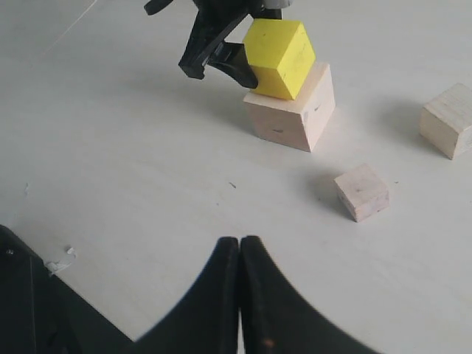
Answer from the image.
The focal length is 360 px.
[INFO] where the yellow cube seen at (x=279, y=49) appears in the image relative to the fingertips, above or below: above
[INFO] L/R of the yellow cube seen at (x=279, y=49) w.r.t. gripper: right
